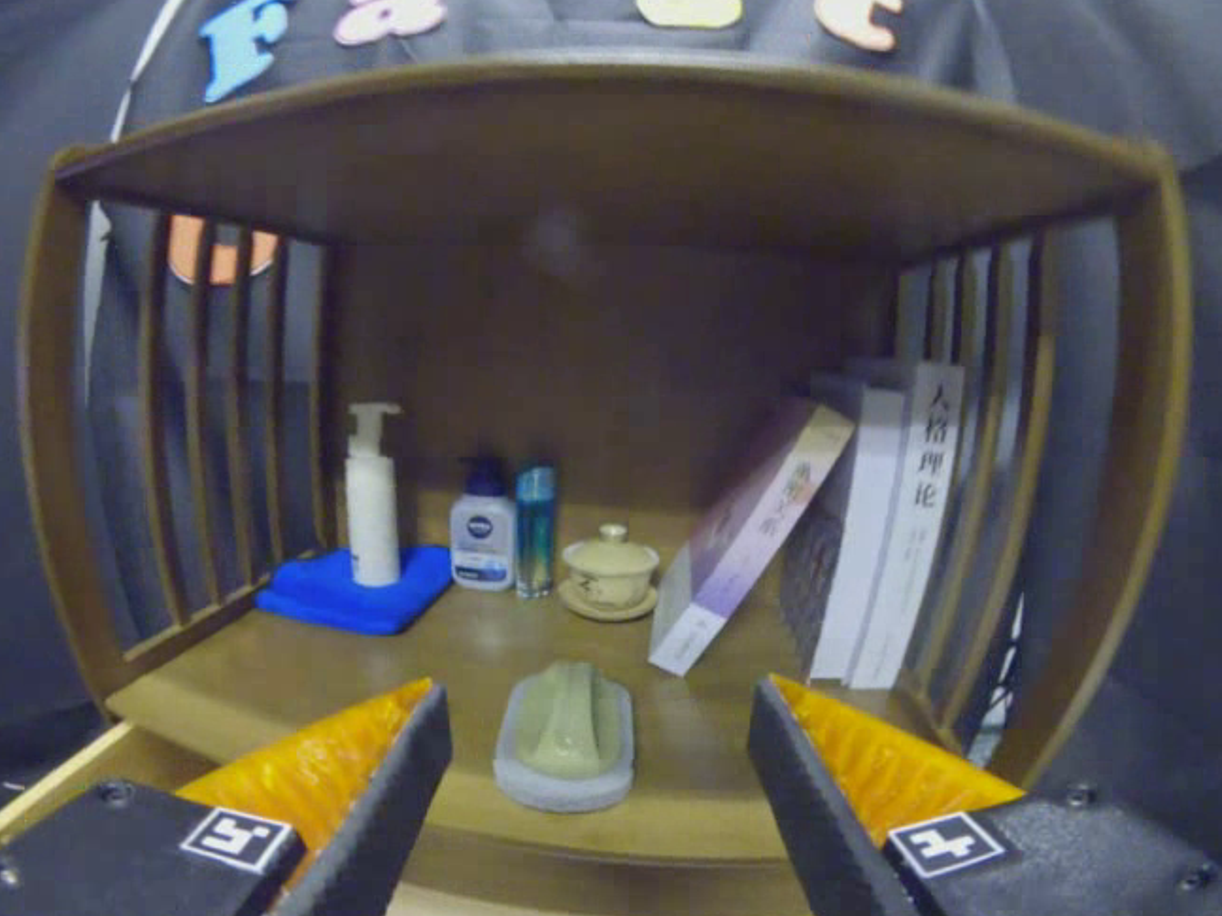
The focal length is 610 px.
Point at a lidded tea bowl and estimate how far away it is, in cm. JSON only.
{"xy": [611, 571], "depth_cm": 48.1}
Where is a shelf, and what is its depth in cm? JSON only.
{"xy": [599, 150], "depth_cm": 27.4}
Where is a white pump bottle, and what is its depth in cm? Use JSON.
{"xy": [373, 495], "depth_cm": 49.7}
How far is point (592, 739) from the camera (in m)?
0.272
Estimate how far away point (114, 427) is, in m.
0.861
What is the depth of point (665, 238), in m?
0.471
